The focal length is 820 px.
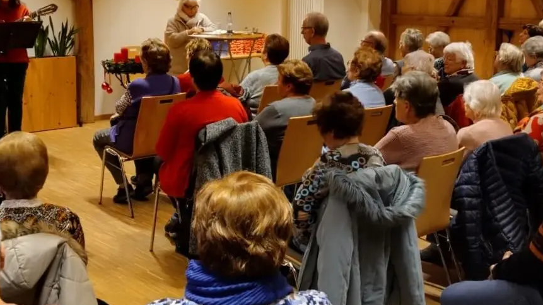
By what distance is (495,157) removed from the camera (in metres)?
3.77

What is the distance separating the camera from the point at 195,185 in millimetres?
4355

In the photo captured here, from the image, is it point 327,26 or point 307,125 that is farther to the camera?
point 327,26

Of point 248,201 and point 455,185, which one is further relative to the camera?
point 455,185

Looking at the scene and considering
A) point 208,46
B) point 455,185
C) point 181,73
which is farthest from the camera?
point 181,73

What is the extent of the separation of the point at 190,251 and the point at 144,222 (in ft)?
3.42

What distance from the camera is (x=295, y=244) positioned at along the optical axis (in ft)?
12.7

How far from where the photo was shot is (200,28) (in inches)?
321

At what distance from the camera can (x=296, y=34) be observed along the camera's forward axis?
1175 cm

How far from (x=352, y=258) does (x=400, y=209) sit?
0.27 m

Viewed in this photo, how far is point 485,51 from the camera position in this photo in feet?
37.1

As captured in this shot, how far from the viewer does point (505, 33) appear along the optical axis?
11.3 meters

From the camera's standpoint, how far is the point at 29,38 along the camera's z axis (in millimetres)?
6242

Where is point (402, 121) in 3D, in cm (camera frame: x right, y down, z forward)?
(64, -15, 405)

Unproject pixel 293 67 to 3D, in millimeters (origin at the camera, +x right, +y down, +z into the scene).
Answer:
(129, -500, 4863)

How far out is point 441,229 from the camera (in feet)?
13.5

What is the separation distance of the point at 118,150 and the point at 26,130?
377 cm

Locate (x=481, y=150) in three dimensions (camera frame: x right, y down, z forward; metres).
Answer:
(0.94, -0.01, 3.76)

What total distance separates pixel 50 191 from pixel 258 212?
4564 millimetres

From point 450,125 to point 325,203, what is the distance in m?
1.09

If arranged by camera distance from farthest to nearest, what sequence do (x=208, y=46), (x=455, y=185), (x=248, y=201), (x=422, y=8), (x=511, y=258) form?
1. (x=422, y=8)
2. (x=208, y=46)
3. (x=455, y=185)
4. (x=511, y=258)
5. (x=248, y=201)

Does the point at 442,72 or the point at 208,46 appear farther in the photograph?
the point at 442,72

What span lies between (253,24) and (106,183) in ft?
17.1
